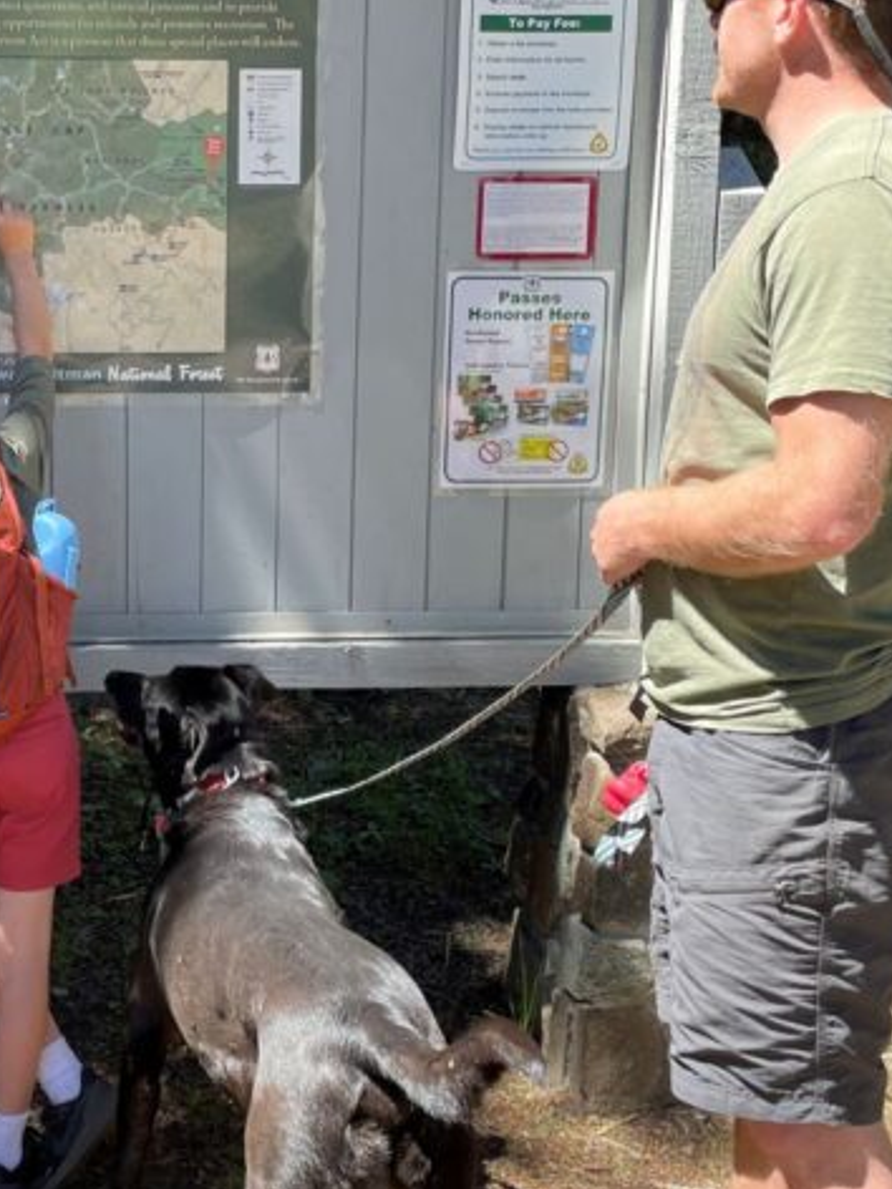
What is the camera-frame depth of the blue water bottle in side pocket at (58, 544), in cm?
356.8
